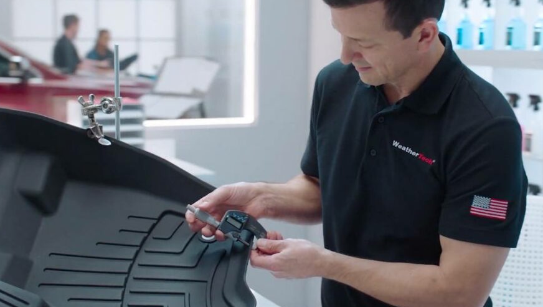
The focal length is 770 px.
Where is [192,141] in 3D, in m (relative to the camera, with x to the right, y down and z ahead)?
(-0.38, -0.05, 3.65)

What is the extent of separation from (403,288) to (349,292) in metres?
0.20

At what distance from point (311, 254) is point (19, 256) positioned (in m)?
0.50

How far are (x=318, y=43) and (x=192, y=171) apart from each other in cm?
103

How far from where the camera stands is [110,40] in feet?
11.8

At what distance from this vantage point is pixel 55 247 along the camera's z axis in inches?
52.7

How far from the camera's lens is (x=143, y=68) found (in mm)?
3676

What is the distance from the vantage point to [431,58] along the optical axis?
4.61 feet

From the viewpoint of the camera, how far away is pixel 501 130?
4.21ft

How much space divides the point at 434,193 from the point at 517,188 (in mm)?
142

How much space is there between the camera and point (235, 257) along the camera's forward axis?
136cm

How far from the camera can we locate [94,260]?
1.34 metres

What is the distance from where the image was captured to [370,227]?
1.47m

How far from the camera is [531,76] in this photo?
111 inches

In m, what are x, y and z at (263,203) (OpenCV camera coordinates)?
(-0.02, 0.10, 1.57)

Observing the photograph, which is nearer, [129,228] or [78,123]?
[129,228]

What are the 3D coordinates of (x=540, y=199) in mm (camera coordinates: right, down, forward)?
(673, 116, 1935)

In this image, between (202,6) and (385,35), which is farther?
(202,6)

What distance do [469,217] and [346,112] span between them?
1.18 feet

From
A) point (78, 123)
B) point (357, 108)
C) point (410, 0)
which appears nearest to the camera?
point (410, 0)

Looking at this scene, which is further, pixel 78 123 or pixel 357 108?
pixel 78 123

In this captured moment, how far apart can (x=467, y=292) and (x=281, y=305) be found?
108 inches

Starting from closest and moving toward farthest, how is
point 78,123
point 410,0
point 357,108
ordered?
point 410,0, point 357,108, point 78,123
